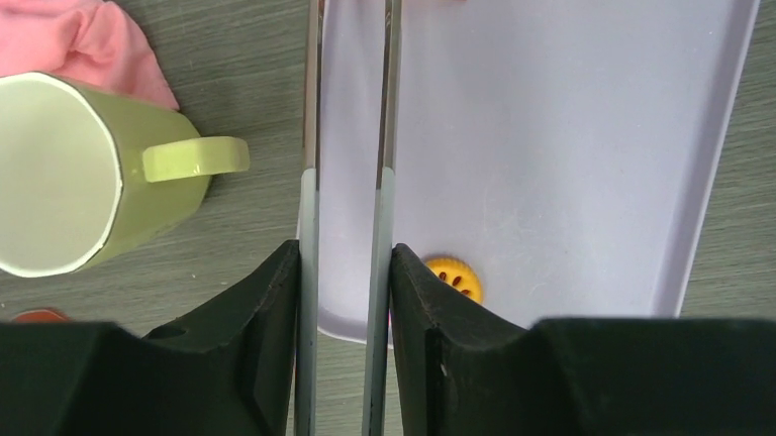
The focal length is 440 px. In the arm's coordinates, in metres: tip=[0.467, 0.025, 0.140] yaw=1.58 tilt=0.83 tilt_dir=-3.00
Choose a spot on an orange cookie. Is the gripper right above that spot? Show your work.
Orange cookie: pixel (451, 269)
Spot straight below the gripper: (373, 217)
Offset right in the image ≈ 0.046 m
Offset up in the image ≈ -0.029 m
Image right, in the arm's axes = (cos(yaw), sin(yaw)) = (cos(1.58), sin(1.58)) = (-0.009, 1.000)
Image up, in the arm's axes = (-sin(yaw), cos(yaw)) = (-1.000, -0.009)
Move = offset right * image right + offset up * image up = 0.046 * (-0.009, 1.000) + (-0.029) * (-1.000, -0.009) = (0.029, 0.046) m
Goal = tip + move = (0.467, 0.025) + (0.029, 0.046) = (0.496, 0.071) m
Distance to move = sqrt(0.029^2 + 0.046^2) = 0.054 m
Lined up (within 0.02 m)? 0.054 >= 0.02, so no
